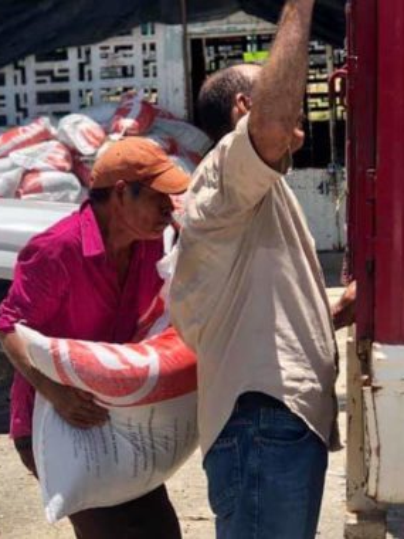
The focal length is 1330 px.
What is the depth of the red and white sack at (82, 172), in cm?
1138.3
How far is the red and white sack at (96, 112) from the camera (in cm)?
1208.6
